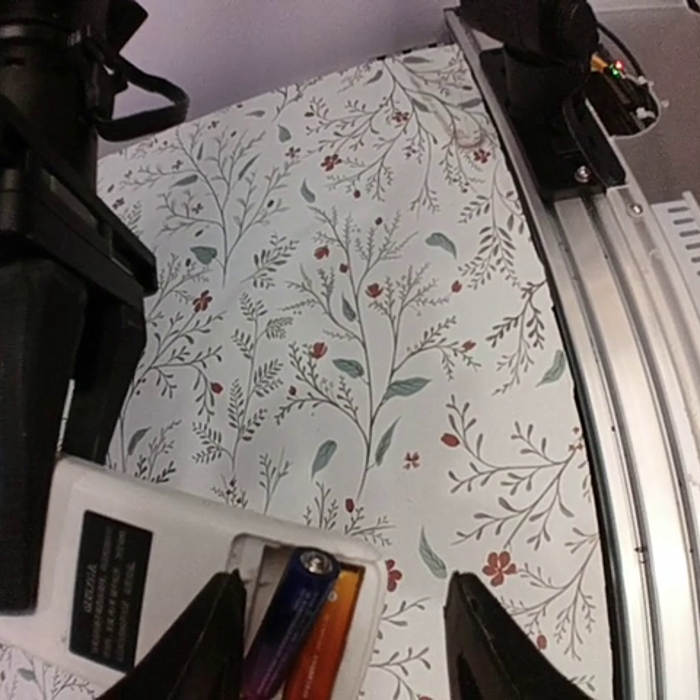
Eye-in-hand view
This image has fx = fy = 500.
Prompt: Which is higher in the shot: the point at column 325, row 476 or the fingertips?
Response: The point at column 325, row 476.

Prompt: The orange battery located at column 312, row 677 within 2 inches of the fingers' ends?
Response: Yes.

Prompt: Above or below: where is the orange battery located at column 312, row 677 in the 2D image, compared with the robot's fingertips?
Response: Below.

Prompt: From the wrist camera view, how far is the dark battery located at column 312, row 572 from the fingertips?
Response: 1.0 centimetres.

